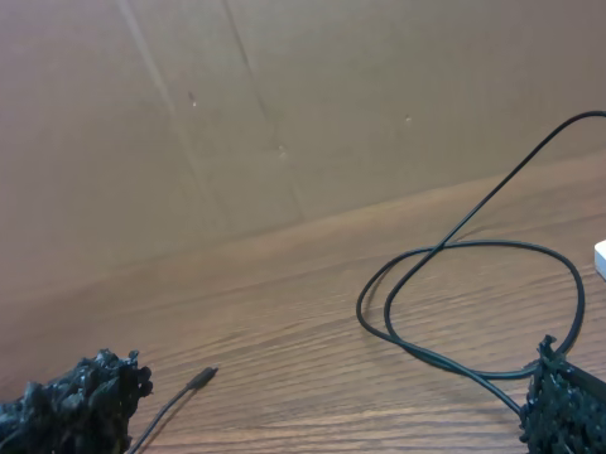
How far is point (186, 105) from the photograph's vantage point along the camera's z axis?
2.034 feet

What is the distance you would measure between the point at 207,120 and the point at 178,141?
0.061 meters

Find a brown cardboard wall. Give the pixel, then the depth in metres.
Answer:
[251,102], 0.600 metres

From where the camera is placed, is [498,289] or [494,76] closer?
[498,289]

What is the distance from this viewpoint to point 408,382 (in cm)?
31.4

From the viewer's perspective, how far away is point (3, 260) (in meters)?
0.819

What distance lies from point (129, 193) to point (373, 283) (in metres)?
0.461

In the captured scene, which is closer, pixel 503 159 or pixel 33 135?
pixel 503 159

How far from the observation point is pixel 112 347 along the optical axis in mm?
522

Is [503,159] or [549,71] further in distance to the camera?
[503,159]

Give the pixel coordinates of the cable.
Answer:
[489,242]

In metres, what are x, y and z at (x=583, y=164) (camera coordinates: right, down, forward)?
(0.374, -0.083, 0.513)

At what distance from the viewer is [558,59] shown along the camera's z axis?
50.0 centimetres

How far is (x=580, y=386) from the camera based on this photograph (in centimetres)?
7.3

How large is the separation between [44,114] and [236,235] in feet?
1.149

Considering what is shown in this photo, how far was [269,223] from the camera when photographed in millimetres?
681

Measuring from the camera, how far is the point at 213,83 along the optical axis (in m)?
0.599

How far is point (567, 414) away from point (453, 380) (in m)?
0.244

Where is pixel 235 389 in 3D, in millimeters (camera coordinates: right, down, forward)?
(-60, 147, 378)
